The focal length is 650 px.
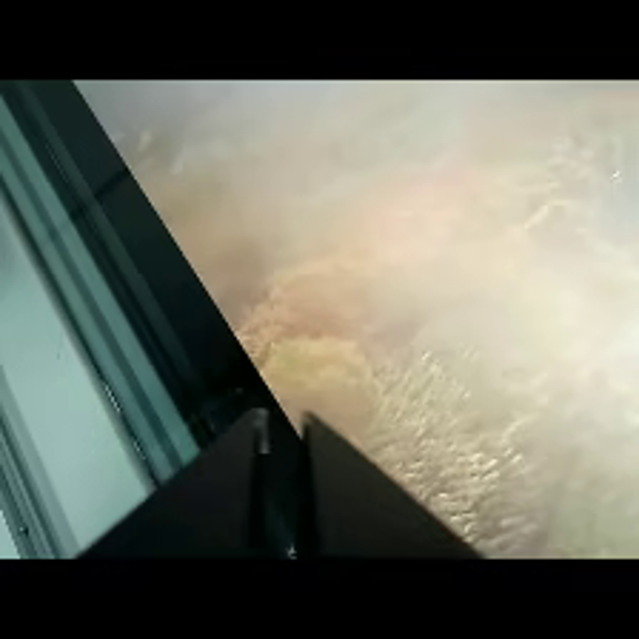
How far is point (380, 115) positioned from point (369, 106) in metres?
0.012

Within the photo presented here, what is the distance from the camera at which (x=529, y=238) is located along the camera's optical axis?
0.393 metres

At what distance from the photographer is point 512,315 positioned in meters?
0.384

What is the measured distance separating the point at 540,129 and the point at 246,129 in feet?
0.692

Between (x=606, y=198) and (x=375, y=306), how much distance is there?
147mm

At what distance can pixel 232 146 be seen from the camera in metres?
0.502

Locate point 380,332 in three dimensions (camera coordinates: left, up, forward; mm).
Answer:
(-65, 14, 413)

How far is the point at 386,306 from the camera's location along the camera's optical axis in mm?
416

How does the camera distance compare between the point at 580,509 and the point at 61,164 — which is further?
the point at 61,164

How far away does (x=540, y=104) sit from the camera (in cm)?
41.5

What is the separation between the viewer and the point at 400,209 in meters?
0.431

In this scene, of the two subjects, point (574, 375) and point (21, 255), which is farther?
point (21, 255)

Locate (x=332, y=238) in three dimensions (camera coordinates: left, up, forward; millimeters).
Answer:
(-38, 80, 445)

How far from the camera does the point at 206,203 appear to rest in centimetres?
49.7

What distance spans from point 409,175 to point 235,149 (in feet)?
0.464

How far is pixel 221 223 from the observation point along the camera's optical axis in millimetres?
486

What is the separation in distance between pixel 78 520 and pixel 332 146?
32.2cm

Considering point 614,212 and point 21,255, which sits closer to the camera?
point 614,212

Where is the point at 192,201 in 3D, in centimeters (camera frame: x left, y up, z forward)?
(6.5, 11.9, 50.3)

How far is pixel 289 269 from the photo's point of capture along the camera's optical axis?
17.80 inches

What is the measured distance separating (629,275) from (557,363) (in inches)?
2.49
